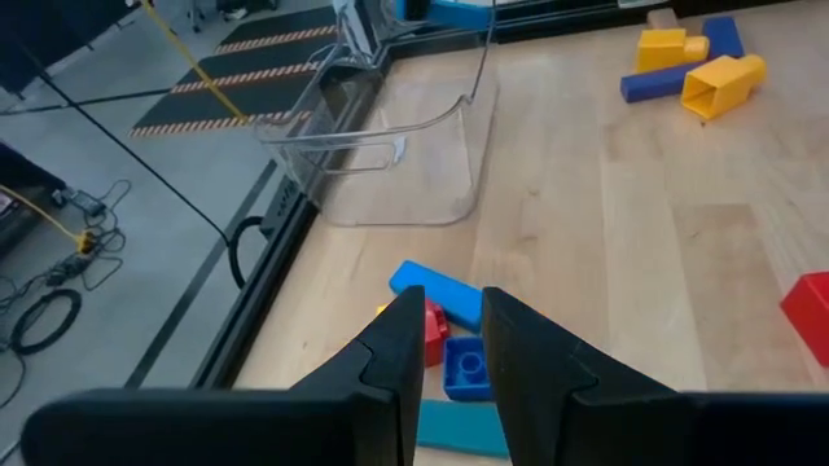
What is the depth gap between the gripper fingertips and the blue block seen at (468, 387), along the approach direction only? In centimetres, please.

9.8 centimetres

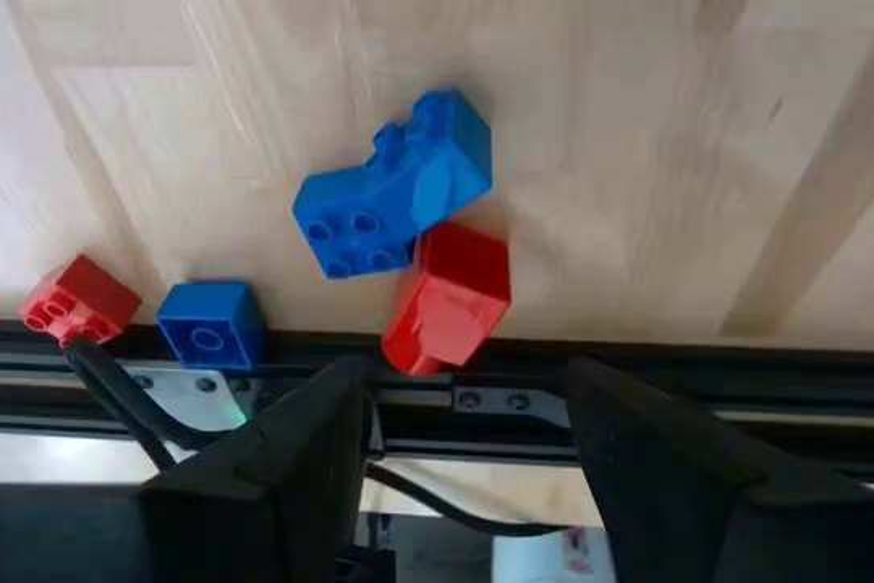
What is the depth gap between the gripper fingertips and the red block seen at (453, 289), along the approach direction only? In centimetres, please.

6.5 centimetres

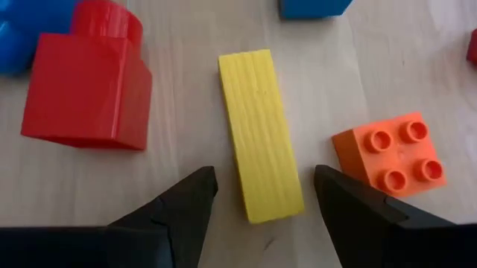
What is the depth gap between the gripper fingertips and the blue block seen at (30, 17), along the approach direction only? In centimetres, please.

1.0 centimetres

